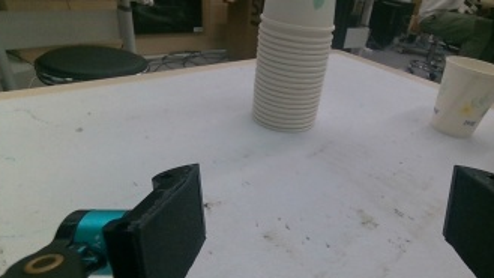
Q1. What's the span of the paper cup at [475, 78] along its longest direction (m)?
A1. 0.096

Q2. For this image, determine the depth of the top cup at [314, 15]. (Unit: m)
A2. 0.284

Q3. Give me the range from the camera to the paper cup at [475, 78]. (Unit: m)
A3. 0.353

